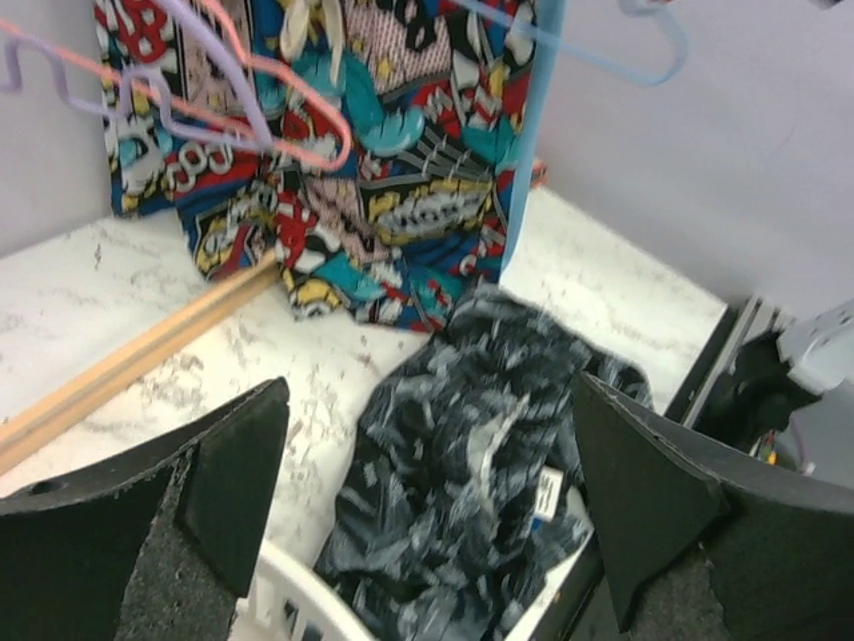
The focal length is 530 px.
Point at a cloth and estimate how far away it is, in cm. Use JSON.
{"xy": [437, 553], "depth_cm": 45.7}
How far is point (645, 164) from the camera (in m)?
0.856
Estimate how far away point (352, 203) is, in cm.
62.9
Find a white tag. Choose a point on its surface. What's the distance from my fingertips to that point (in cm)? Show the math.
Where the fingertips would meet: pixel (428, 388), depth ≈ 14.9 cm
White tag: pixel (550, 477), depth ≈ 52.2 cm
Forward = object depth - fingertip depth = 52.2 - 14.9 = 37.3 cm
Right of the fingertips ≈ 11.7 cm
Down from the fingertips ≈ 13.6 cm
Straight-line distance = √(forward² + right² + down²) = √(37.3² + 11.7² + 13.6²) = 41.4 cm
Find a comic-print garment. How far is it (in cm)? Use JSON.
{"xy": [383, 239], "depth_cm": 66.6}
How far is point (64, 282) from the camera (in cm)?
60.5
